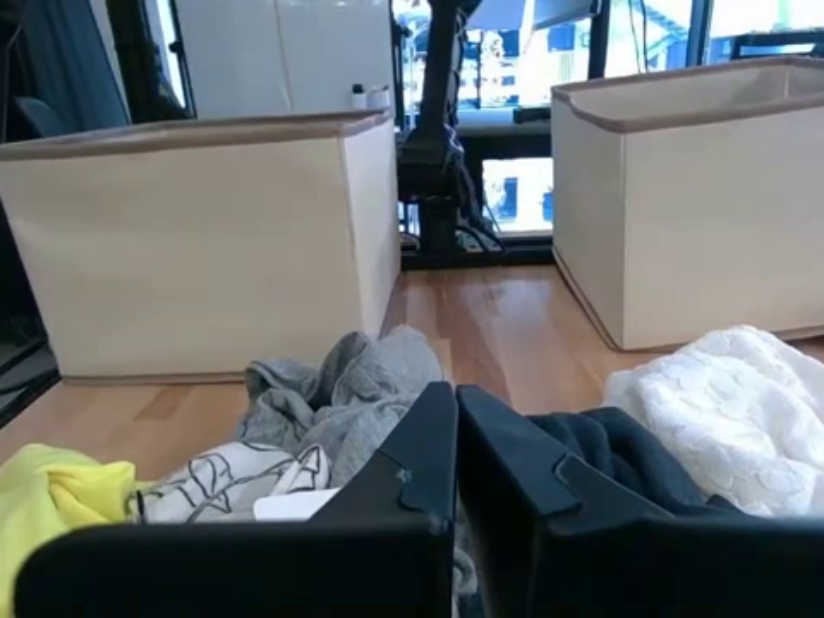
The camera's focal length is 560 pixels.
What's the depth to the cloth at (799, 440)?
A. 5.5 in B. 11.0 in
B. 11.0 in

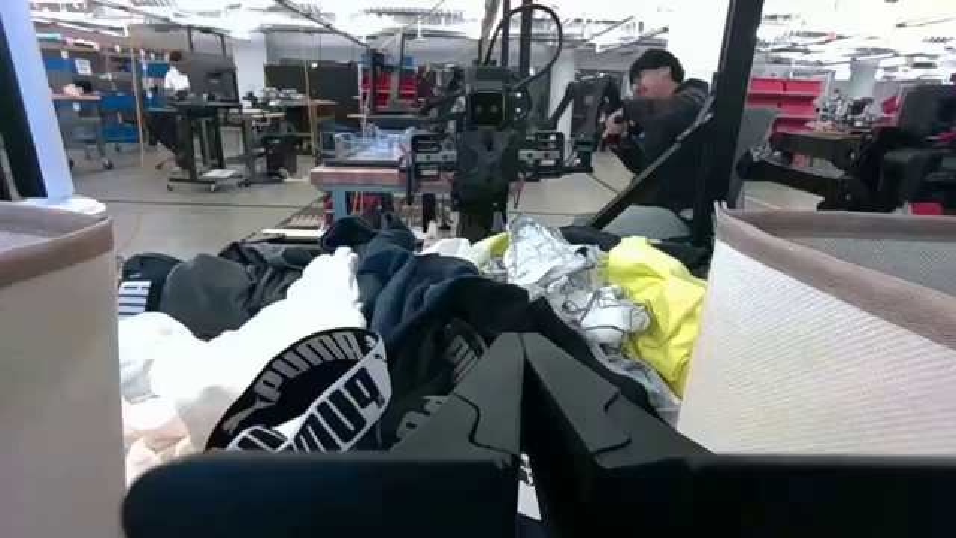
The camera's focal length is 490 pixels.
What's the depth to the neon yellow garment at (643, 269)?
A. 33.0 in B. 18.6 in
B. 18.6 in

